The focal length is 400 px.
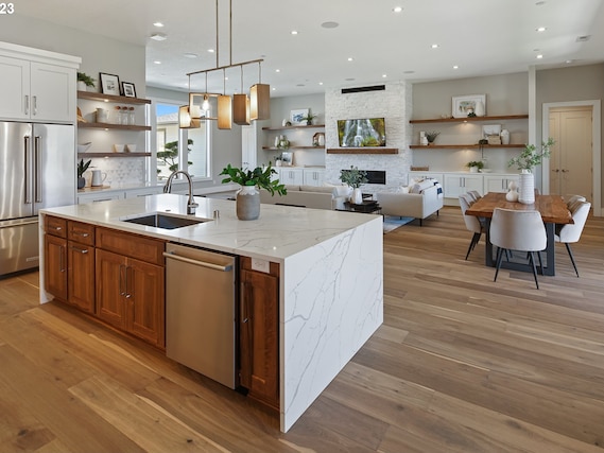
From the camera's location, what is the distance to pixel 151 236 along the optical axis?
8.37 ft

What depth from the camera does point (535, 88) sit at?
8.94m

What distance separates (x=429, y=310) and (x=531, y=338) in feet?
2.67

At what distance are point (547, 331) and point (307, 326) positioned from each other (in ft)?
6.89

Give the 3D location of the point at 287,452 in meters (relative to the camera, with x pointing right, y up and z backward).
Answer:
(-0.07, -1.03, -1.84)

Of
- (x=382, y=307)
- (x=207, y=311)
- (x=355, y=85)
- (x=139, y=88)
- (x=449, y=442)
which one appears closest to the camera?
(x=449, y=442)

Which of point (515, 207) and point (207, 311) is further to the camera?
point (515, 207)

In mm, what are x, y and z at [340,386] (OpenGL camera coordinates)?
(226, -947, -2375)

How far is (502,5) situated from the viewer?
5024 mm

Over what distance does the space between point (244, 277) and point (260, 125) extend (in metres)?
11.6

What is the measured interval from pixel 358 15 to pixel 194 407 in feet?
16.7

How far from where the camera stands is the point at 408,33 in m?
6.13

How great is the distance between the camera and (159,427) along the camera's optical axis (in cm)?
202

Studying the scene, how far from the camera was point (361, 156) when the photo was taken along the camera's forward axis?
11.2 m

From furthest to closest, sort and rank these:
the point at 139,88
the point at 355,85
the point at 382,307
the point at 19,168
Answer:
the point at 355,85
the point at 139,88
the point at 19,168
the point at 382,307

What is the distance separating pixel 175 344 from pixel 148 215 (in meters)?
1.23

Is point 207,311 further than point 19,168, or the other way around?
point 19,168

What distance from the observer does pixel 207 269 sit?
2208 mm

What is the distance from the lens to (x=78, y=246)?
10.6ft

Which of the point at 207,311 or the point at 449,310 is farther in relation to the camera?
the point at 449,310

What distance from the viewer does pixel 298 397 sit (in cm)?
208

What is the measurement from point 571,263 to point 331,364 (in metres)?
4.01

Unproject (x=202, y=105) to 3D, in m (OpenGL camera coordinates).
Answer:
(-0.90, 1.09, -3.63)
